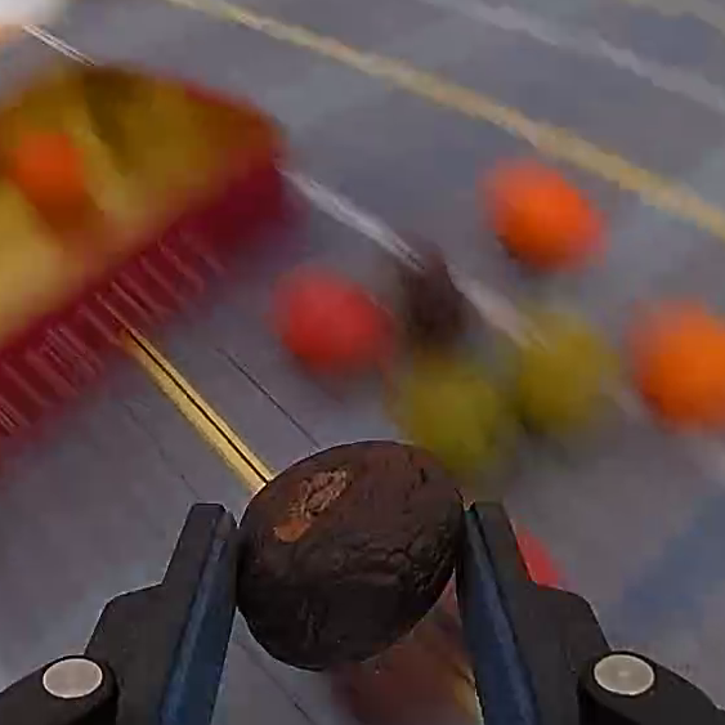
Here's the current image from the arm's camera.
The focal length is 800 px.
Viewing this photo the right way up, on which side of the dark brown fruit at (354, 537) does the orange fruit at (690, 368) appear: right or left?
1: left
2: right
2
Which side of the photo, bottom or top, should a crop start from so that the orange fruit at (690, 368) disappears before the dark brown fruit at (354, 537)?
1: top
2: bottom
1
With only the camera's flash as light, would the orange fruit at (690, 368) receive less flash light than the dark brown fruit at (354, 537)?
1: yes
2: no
1
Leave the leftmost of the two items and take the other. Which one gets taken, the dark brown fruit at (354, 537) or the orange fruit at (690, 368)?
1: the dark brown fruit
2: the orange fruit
2
